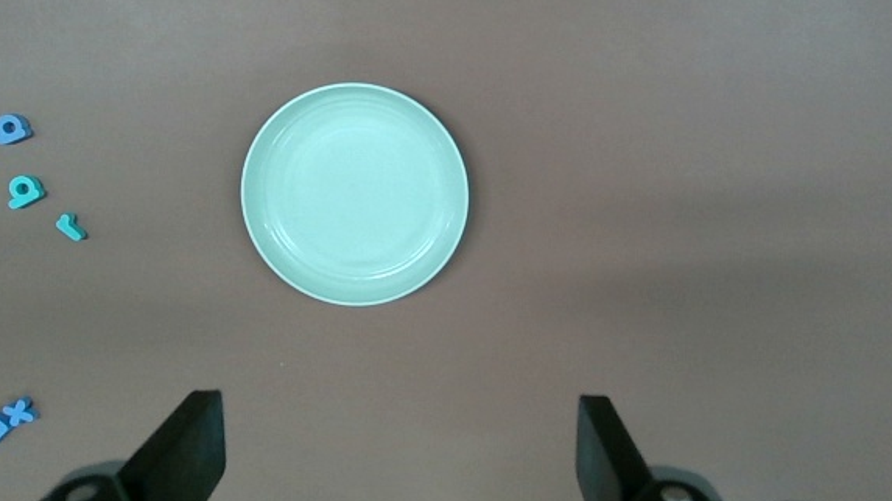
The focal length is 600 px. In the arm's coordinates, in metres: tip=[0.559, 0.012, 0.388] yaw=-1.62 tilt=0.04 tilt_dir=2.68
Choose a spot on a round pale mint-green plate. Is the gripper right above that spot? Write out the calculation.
Round pale mint-green plate: pixel (354, 178)
Going straight down, the gripper lands at: (436, 191)
Offset right in the image ≈ -0.074 m
Offset up in the image ≈ 0.012 m
Image right, in the arm's axes = (cos(yaw), sin(yaw)) = (cos(-1.62), sin(-1.62)) = (-0.049, -0.999)
Image up, in the arm's axes = (-sin(yaw), cos(yaw)) = (0.999, -0.049)
Move = offset right × image right + offset up × image up = -0.074 × (-0.049, -0.999) + 0.012 × (0.999, -0.049) = (0.016, 0.073) m
Target = tip + move = (0.559, 0.012) + (0.016, 0.073) = (0.575, 0.085) m
Distance to move = √(0.016² + 0.073²) = 0.075 m
Lined up (within 0.02 m)? 0.075 ≥ 0.02, so no
